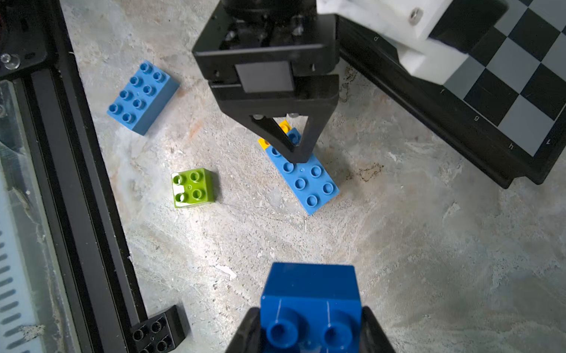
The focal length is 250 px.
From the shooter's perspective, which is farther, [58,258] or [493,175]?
[58,258]

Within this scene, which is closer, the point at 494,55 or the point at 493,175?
the point at 494,55

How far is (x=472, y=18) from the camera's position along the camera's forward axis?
126mm

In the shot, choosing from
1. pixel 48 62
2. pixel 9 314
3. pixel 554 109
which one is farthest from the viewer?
pixel 48 62

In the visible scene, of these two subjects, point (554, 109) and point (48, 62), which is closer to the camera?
point (554, 109)

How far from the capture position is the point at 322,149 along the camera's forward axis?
0.855 ft

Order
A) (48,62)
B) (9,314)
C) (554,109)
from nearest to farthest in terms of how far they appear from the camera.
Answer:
(554,109), (9,314), (48,62)

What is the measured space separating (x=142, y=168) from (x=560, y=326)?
451 millimetres

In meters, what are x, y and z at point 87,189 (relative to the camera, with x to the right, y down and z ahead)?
(-0.196, 0.013, 0.275)

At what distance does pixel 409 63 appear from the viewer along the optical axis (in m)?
0.154

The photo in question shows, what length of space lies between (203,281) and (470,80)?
317 mm

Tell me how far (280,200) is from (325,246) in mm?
63

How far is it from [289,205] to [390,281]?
123 mm

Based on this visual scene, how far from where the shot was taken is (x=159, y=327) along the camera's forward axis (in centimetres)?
24.0

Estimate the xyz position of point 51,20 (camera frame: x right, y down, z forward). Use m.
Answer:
(-0.248, -0.158, 0.298)

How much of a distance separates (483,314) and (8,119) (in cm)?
52.0

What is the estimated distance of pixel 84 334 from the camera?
25.9cm

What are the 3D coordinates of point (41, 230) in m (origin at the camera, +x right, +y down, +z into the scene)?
(-0.234, 0.050, 0.270)

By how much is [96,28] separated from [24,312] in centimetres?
27.5

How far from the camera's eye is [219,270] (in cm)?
25.8

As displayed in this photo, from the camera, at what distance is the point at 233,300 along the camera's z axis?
0.254m

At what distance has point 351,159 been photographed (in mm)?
258

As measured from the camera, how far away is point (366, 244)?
0.249 meters
